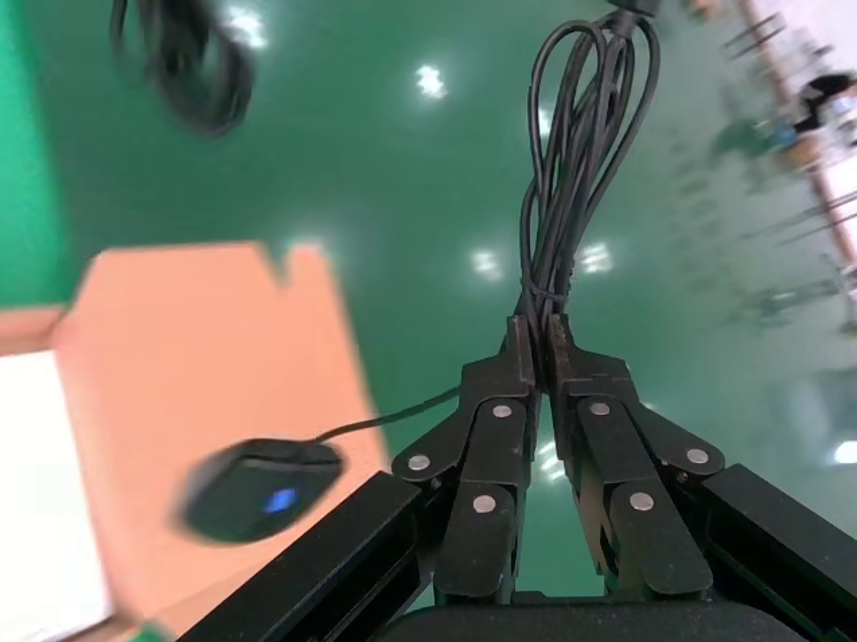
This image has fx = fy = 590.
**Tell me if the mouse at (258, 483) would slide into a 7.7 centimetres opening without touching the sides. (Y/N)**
N

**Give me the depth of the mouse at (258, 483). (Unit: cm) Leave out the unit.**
48.4

